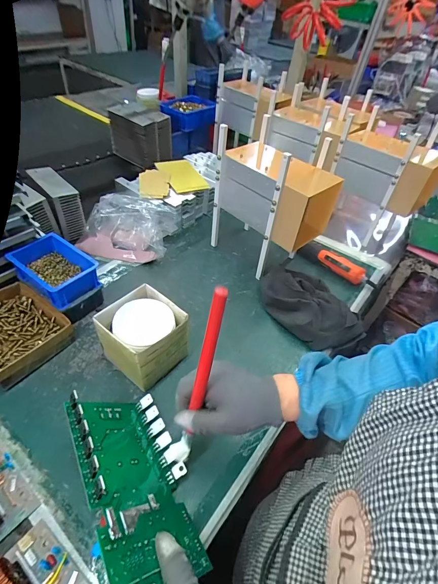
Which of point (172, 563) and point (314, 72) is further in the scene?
point (314, 72)

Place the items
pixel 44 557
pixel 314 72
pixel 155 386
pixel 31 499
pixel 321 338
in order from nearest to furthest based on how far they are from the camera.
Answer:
1. pixel 44 557
2. pixel 31 499
3. pixel 155 386
4. pixel 321 338
5. pixel 314 72

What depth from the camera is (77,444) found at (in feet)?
1.18

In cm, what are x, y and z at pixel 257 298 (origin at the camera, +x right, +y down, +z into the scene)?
(8.5, 1.4, 68.2)

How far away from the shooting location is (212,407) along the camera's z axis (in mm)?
344

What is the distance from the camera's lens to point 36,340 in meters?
0.54

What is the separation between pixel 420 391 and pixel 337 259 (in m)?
0.57

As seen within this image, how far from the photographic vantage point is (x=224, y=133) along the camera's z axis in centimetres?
61.3

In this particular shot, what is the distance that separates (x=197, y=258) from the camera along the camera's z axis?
77.0cm

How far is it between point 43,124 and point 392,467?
170.4cm

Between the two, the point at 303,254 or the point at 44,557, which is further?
the point at 303,254

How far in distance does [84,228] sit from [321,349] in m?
0.63

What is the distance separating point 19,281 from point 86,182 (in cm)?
59.5

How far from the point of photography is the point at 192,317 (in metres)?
0.63

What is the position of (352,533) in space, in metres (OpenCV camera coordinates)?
(0.089, 0.161, 0.204)

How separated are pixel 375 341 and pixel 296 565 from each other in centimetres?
100.6

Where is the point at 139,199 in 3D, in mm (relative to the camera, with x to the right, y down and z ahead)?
(-200, -232, 766)

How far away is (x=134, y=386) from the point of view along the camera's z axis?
0.51 m

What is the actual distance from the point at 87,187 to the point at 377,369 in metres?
1.05

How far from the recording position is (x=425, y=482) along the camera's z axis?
17.1 centimetres

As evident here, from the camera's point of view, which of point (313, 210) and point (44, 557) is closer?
point (44, 557)

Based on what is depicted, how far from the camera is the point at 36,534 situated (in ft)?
1.21

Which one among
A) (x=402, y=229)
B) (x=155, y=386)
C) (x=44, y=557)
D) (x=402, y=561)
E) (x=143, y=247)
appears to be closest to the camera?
(x=402, y=561)
